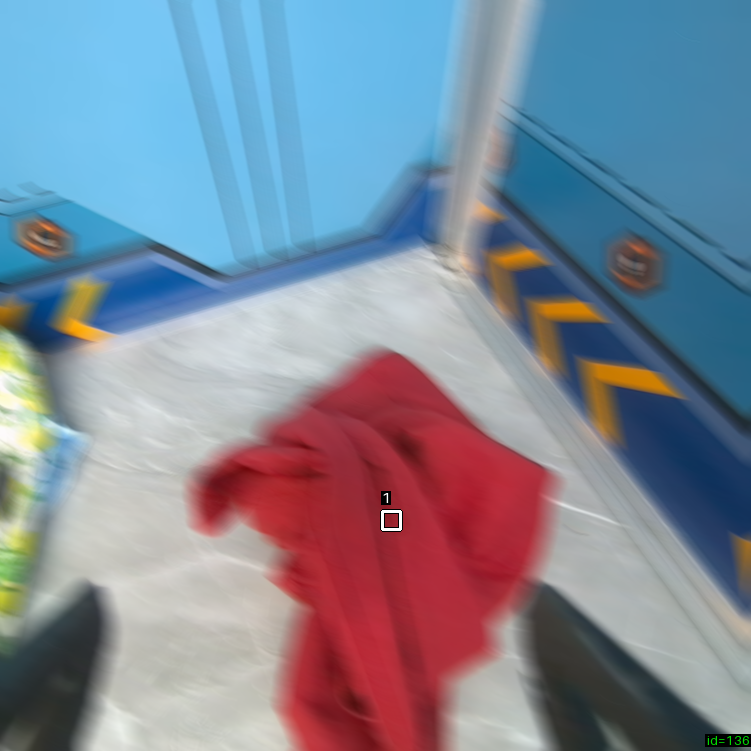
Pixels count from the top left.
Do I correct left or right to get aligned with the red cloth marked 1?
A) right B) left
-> A) right
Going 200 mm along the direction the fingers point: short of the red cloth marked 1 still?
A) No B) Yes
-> A) No
